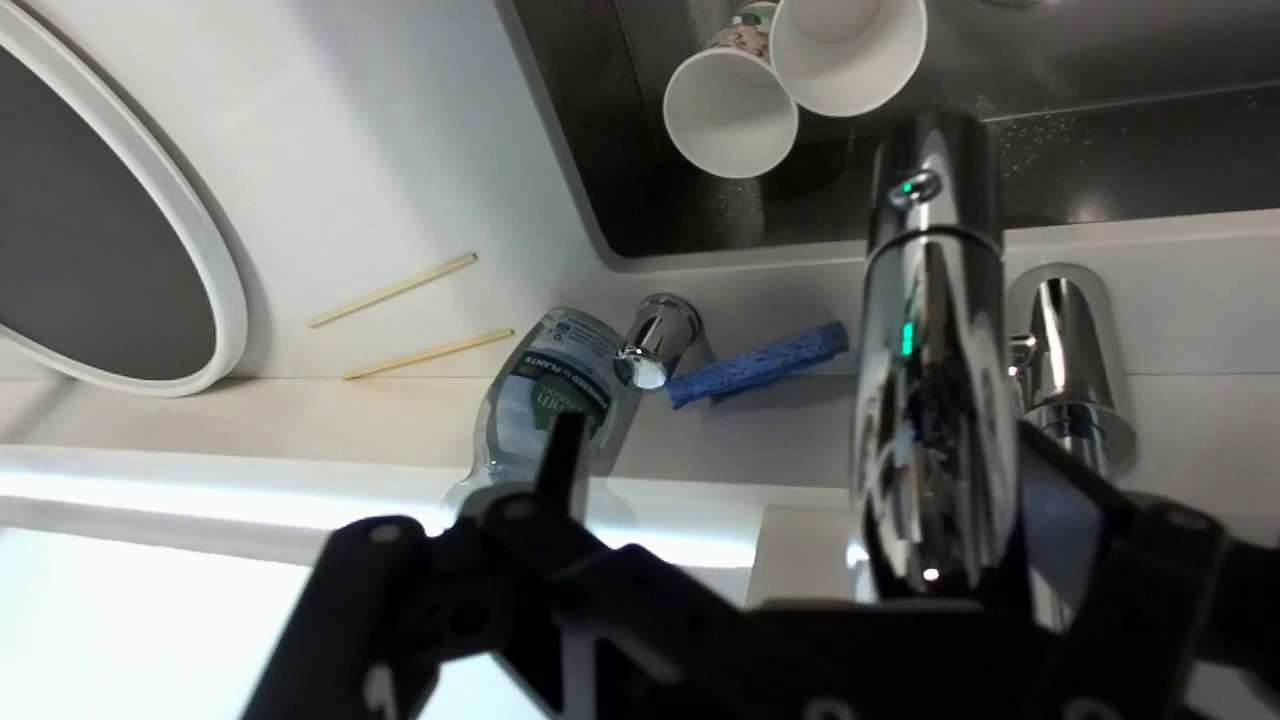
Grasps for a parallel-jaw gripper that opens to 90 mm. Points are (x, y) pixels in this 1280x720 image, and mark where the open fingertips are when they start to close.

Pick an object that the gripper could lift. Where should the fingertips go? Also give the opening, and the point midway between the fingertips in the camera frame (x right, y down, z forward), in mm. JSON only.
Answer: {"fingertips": [[723, 308], [739, 391]], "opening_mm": 73, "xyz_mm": [58, -8, 488]}

